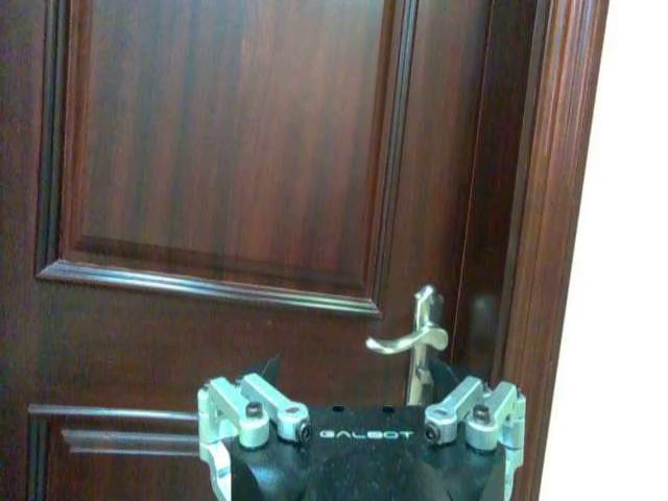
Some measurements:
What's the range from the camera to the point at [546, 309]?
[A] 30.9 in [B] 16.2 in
[B] 16.2 in

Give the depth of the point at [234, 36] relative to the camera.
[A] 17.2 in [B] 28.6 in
[A] 17.2 in

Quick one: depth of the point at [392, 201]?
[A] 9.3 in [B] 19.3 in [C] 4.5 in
[B] 19.3 in

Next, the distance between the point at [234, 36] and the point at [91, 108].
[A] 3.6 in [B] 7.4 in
[B] 7.4 in

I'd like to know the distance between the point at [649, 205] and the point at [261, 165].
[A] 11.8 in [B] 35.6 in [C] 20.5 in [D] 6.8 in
[C] 20.5 in

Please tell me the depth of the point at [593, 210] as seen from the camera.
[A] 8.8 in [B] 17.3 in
[B] 17.3 in

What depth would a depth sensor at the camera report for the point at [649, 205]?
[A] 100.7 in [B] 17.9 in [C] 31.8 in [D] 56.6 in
[B] 17.9 in

